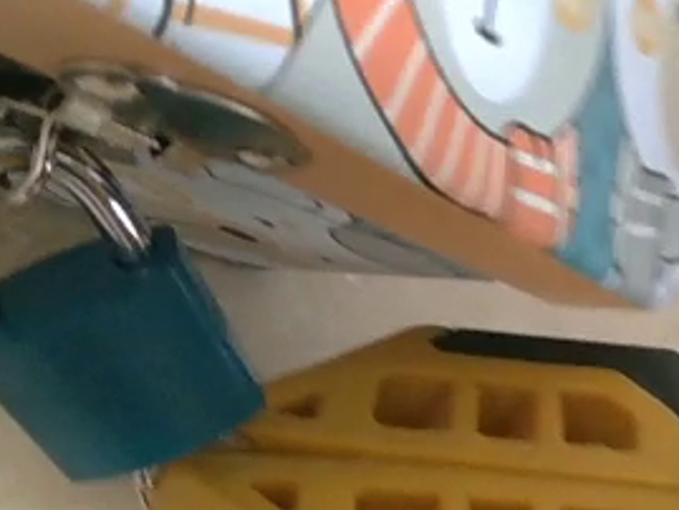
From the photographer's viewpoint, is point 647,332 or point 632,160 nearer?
point 632,160

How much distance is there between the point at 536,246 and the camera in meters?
0.098

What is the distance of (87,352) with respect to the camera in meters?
0.098

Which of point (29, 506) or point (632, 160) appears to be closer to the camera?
point (632, 160)

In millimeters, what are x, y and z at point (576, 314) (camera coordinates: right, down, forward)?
(67, 17, 277)

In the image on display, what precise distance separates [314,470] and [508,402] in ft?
0.097

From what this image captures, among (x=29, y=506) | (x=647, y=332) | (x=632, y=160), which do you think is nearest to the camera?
(x=632, y=160)

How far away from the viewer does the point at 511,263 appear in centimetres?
10.5

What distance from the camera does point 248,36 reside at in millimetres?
68

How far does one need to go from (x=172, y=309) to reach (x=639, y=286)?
0.177 ft

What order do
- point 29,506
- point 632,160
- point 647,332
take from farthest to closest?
1. point 647,332
2. point 29,506
3. point 632,160

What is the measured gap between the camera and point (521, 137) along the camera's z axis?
0.308 ft

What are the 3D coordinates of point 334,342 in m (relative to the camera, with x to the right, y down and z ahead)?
(-0.001, 0.017, 0.194)

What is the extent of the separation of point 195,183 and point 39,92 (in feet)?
0.084

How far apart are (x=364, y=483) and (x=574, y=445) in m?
0.031

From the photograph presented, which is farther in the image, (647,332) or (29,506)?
(647,332)

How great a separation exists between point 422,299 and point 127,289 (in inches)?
5.03

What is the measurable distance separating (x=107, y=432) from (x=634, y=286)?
0.061 m

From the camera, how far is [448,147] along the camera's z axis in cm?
8.5

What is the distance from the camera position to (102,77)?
0.072m

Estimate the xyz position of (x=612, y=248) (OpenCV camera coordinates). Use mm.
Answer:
(30, -1, 109)

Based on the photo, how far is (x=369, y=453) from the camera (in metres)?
0.119

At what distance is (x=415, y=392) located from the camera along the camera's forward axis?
13.0 centimetres
